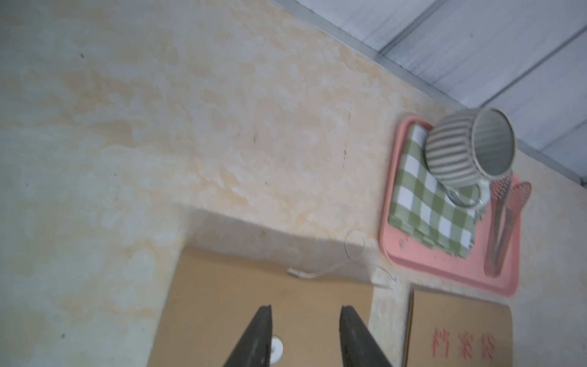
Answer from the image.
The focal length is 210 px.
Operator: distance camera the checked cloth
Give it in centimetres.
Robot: 30.8 cm.
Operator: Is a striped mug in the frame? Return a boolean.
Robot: True
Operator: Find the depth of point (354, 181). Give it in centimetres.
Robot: 28.9 cm.
